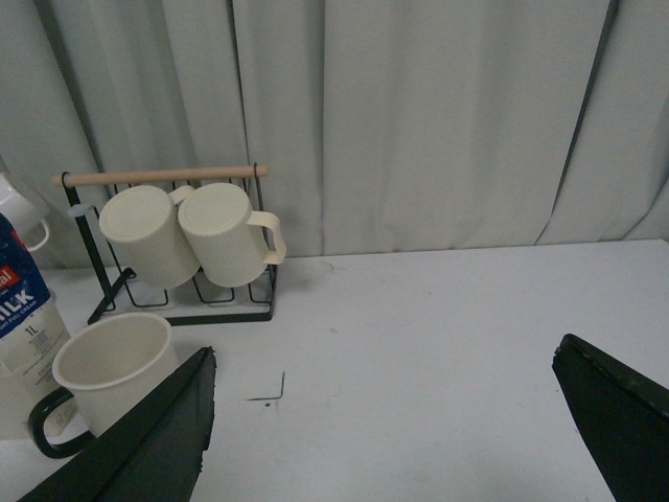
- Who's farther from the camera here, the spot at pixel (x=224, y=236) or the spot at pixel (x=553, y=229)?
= spot at pixel (x=553, y=229)
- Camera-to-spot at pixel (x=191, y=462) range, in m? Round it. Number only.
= 0.09
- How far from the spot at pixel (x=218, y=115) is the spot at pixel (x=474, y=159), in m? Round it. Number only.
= 0.34
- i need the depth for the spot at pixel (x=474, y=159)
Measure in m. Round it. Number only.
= 0.56
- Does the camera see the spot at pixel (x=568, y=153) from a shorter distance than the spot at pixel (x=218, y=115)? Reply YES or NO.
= NO
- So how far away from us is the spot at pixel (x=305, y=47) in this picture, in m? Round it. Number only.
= 0.47
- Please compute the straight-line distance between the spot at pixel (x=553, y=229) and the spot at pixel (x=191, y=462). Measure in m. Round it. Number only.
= 0.67
